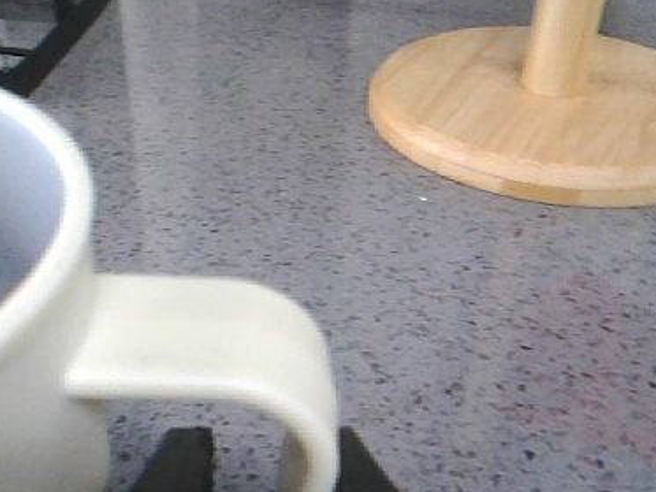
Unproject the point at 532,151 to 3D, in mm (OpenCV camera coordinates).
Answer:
(66, -30, 291)

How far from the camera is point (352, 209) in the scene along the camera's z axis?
10.88 inches

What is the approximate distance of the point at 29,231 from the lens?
106 mm

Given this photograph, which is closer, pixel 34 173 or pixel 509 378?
pixel 34 173

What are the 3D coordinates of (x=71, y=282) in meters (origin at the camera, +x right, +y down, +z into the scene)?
(-0.023, 0.003, 0.077)

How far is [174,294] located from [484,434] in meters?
0.125

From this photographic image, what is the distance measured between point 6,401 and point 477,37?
1.098 ft

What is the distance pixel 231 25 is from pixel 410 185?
0.161 metres

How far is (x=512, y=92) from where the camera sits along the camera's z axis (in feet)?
1.077

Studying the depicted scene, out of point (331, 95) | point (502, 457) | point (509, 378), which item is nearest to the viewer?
point (502, 457)

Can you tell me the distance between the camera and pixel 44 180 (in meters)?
0.097

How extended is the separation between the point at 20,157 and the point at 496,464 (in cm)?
12.9

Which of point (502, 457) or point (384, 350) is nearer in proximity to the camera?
point (502, 457)

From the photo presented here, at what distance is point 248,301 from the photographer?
0.298ft

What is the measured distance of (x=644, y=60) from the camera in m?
0.358

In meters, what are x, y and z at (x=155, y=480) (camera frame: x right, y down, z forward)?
(-0.019, 0.026, 0.094)

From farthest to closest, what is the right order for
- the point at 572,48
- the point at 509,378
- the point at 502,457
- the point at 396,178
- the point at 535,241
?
the point at 572,48 → the point at 396,178 → the point at 535,241 → the point at 509,378 → the point at 502,457

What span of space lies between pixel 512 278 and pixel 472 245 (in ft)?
0.062

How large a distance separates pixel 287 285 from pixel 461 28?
22.2 cm

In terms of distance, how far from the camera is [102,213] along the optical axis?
0.267m

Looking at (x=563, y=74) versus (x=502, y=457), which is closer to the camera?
(x=502, y=457)

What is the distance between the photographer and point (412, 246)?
0.260m

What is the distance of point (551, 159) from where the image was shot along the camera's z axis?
0.287m
